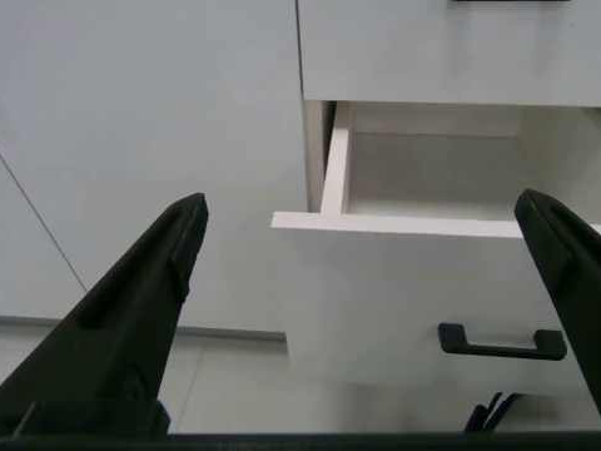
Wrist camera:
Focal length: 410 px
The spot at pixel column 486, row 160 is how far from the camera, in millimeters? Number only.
625
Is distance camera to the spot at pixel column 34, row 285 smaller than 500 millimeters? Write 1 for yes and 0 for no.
0
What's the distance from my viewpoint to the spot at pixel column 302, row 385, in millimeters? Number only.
723
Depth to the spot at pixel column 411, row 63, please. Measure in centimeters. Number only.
39.3
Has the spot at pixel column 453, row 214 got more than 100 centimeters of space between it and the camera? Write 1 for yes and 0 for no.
0
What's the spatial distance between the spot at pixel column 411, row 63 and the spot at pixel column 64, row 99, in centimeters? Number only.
37.2
